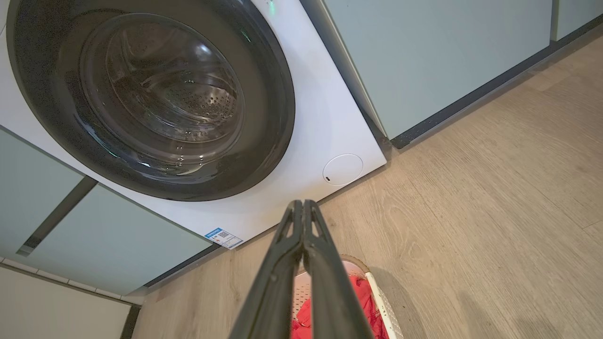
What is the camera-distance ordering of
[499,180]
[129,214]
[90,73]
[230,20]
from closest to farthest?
[230,20] → [90,73] → [499,180] → [129,214]

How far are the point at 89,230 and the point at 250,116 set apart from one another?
24.79 inches

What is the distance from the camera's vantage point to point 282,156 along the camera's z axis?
530 mm

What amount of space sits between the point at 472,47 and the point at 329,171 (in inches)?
16.71

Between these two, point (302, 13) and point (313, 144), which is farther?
point (313, 144)

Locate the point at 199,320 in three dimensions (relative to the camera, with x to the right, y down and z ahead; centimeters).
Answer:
(-32.6, 49.9, 74.7)

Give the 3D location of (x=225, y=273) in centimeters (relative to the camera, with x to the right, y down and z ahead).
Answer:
(-26.0, 36.9, 80.6)

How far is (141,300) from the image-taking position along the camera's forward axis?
3.433ft

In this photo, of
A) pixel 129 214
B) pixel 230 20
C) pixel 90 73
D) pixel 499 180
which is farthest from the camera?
pixel 129 214

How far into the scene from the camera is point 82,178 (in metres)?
0.55

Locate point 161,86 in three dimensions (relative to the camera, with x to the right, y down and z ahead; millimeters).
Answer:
(-279, -163, 464)

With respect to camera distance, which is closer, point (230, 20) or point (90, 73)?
point (230, 20)

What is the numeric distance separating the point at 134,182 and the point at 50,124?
18.6cm

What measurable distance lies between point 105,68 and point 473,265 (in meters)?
0.77

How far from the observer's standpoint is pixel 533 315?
333 mm

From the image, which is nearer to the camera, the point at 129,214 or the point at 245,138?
the point at 245,138

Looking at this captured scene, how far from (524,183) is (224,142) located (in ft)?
2.09

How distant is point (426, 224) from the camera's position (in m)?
0.51

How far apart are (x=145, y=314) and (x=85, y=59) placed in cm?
105.1

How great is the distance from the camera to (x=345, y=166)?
627 mm

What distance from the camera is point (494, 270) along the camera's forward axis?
0.40 m

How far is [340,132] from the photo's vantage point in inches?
21.89

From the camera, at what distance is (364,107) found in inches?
21.36
